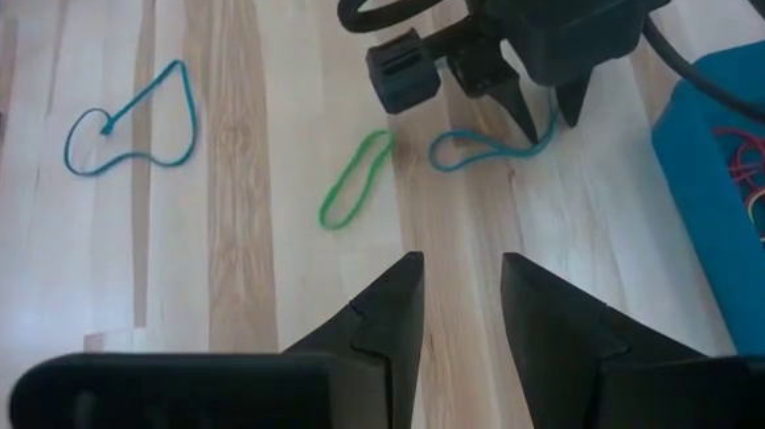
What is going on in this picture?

A dark robot gripper at the top is at one end of a blue loop on a wooden surface, with a green loop and another blue loop nearby, a blue bin at the right, and a second gripper's jaws in the foreground.

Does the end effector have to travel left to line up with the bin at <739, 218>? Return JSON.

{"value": false}

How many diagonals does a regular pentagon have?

A regular pentagon has five diagonals.

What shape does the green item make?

A long, narrow loop

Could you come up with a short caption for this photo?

Robot grippers at work among colourful loops on a wooden surface.

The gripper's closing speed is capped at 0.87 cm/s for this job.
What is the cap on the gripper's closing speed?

The closing speed is capped at 0.87 cm/s.

